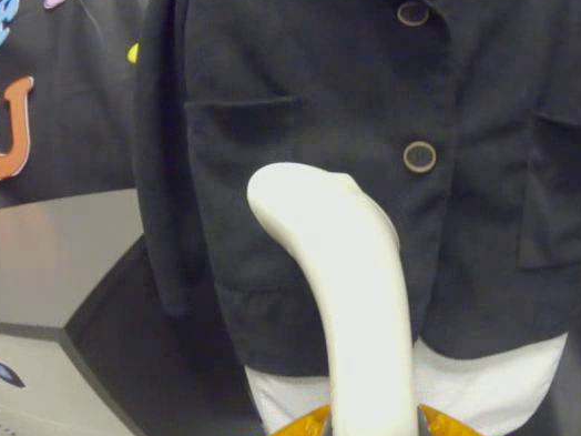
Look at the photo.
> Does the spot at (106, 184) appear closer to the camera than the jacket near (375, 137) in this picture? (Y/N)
N
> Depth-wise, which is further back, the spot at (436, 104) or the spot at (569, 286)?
the spot at (569, 286)
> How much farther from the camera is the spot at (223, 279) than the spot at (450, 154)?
4.1 centimeters
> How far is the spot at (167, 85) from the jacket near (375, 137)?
17.6 centimeters
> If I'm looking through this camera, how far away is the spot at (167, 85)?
26.4 centimeters
